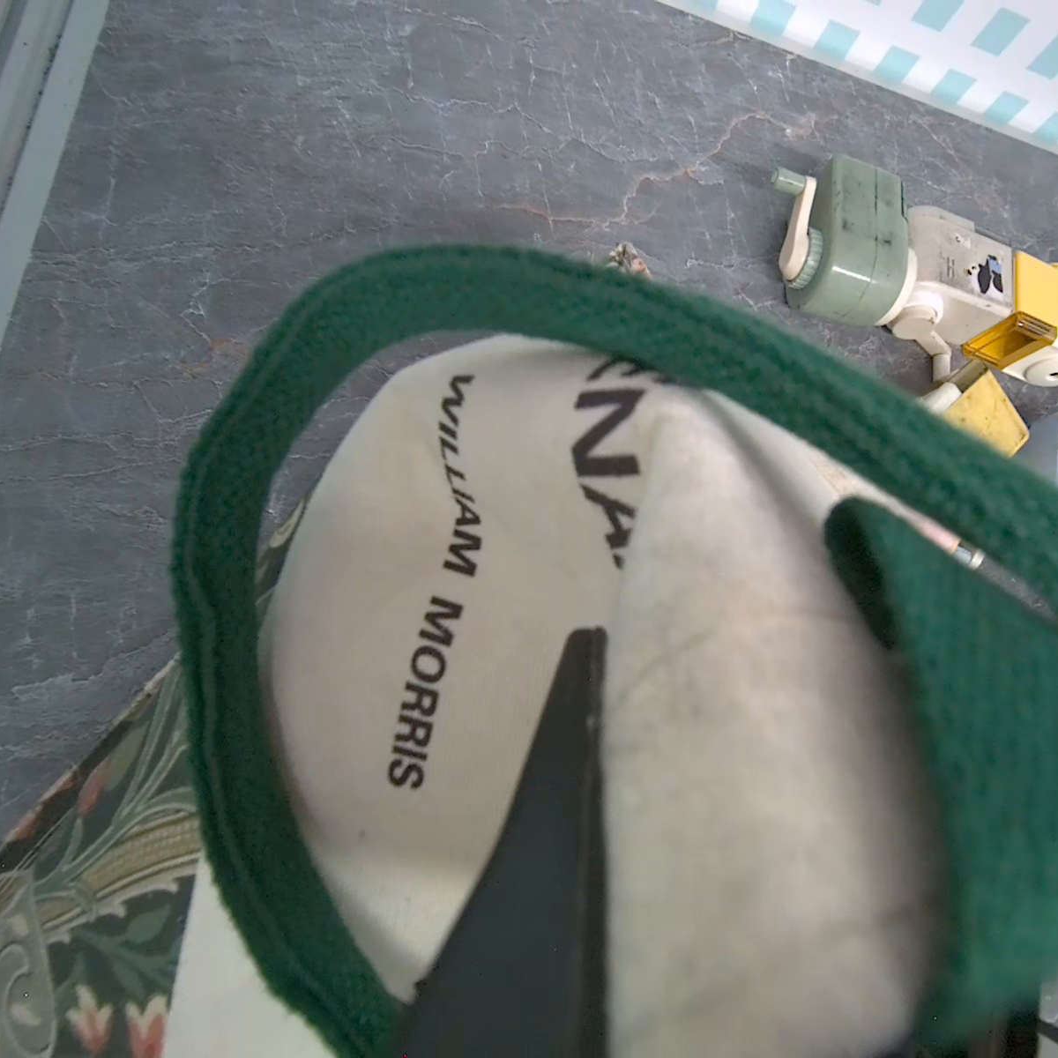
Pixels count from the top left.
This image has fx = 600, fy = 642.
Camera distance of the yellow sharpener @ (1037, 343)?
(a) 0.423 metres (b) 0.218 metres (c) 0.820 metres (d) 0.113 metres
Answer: a
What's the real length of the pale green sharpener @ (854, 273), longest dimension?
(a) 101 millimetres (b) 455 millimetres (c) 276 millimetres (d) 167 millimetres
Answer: a
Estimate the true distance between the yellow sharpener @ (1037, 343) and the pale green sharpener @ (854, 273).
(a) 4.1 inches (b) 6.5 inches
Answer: b
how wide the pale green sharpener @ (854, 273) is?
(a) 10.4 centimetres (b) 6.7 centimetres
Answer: b
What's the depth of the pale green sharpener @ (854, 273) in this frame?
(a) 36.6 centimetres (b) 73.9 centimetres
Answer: a
